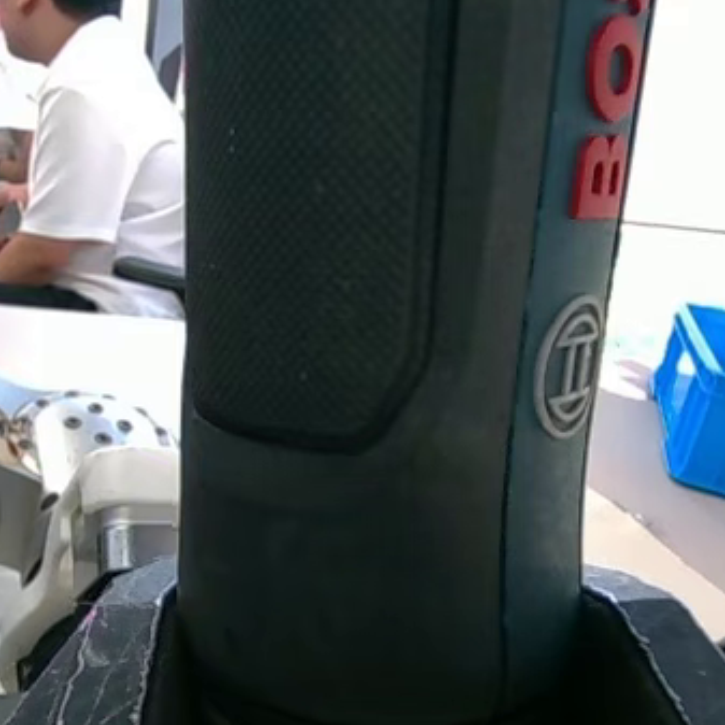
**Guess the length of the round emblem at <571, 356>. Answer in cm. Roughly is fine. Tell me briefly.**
The overall length of the round emblem at <571, 356> works out to 1 centimetre.

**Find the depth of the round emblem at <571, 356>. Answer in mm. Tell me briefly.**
From the lens, the round emblem at <571, 356> is about 63 millimetres away.

